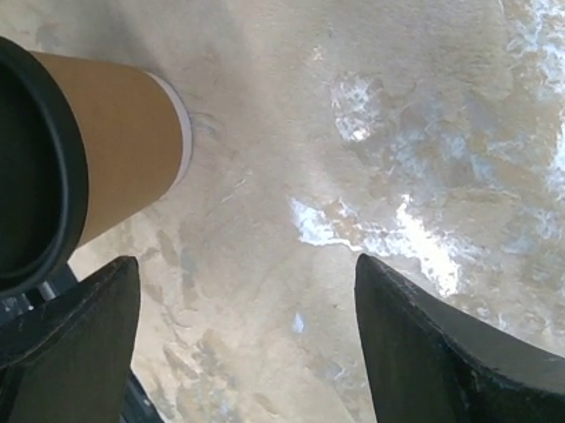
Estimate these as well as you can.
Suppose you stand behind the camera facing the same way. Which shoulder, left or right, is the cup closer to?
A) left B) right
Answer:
A) left
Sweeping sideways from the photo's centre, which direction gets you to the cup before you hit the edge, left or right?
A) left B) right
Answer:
A) left
